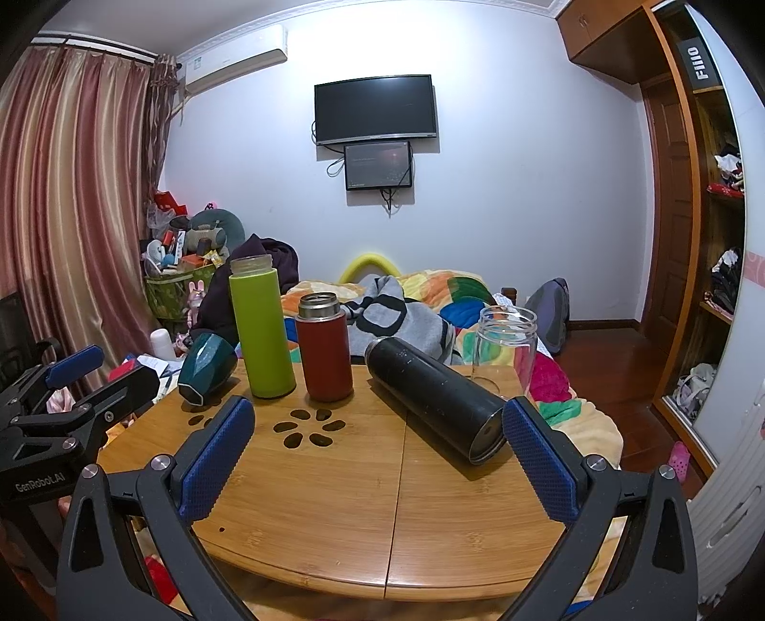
Q: In which direction, leftward or rightward from the camera, would a sideways sweep of the black tumbler cup at pixel (x=460, y=410) bring it into contact with the green bottle at pixel (x=253, y=281)?
A: leftward
Q: If the image were flipped left-to-right, on which side of the black tumbler cup at pixel (x=460, y=410) would the red flask at pixel (x=320, y=322) be, right or left?
A: right
Q: If you counted objects on each side of the photo's vertical midline, which side's count, left or right, would leave out the green bottle at pixel (x=253, y=281)?
A: right
